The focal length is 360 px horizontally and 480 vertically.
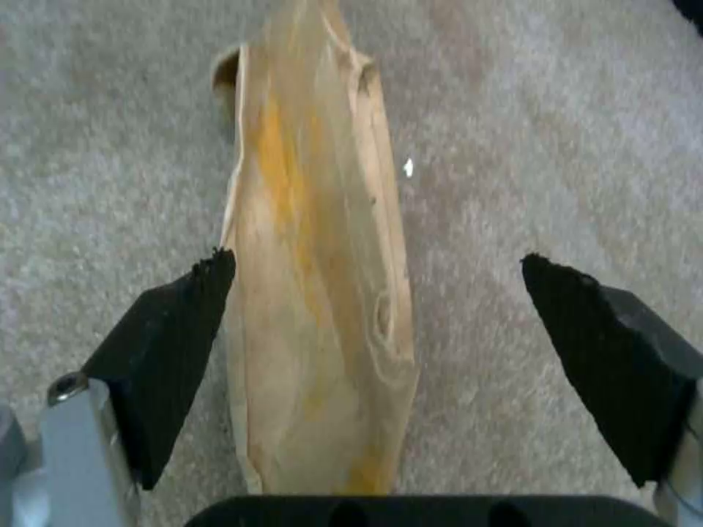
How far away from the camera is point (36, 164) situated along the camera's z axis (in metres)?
0.16

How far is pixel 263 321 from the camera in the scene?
15.1 cm

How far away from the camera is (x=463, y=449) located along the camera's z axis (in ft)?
0.57

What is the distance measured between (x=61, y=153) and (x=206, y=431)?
122 millimetres

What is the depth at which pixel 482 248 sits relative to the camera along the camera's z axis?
22.1cm

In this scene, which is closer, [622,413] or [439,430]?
[622,413]

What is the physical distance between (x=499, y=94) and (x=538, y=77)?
0.06 meters

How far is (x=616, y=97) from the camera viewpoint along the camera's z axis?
0.33m

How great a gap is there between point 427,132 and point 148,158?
0.556ft

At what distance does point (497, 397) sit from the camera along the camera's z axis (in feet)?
0.62

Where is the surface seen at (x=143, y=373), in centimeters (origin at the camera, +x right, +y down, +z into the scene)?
(-4.4, 1.7, 7.5)

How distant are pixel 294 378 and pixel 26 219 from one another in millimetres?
128

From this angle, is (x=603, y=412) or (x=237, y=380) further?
(x=237, y=380)

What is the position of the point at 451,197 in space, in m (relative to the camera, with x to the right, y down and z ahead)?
(0.064, -0.032, 0.229)

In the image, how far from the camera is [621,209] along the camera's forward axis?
0.901 feet

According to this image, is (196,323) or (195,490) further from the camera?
(195,490)

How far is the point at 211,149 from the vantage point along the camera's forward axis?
191 mm

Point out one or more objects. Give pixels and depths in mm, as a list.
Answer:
- wrapper (321, 293): 151 mm
